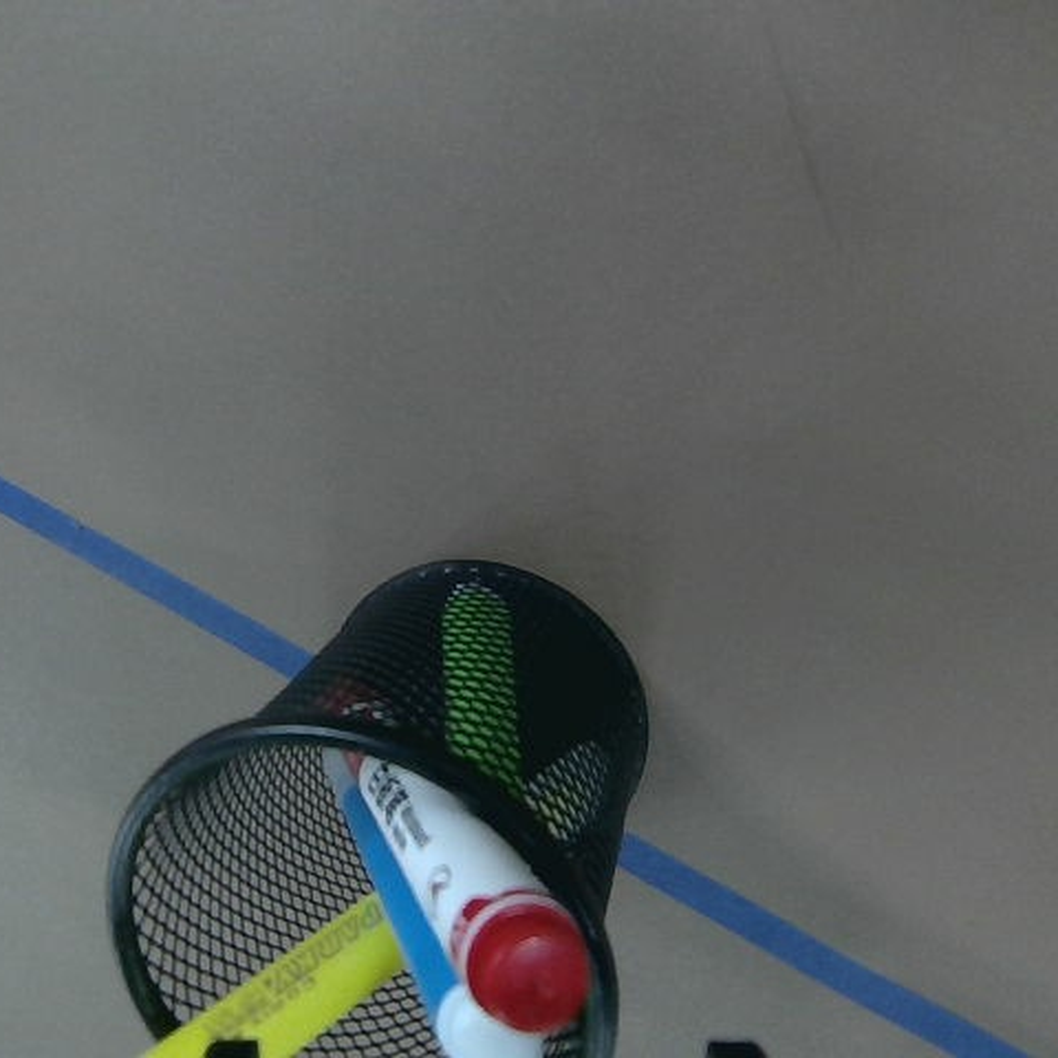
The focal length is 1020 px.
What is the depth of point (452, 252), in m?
0.228
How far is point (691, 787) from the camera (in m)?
0.243
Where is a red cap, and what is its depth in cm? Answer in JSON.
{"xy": [527, 957], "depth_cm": 11.9}
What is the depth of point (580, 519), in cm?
23.4
